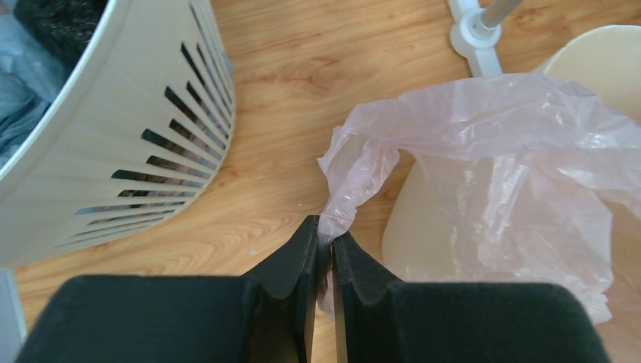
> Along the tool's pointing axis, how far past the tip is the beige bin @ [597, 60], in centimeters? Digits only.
8.9
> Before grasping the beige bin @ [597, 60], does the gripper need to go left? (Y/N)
N
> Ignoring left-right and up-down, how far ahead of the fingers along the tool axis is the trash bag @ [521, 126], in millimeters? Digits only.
32
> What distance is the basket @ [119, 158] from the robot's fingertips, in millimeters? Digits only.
116
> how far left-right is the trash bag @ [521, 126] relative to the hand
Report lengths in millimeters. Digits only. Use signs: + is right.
87
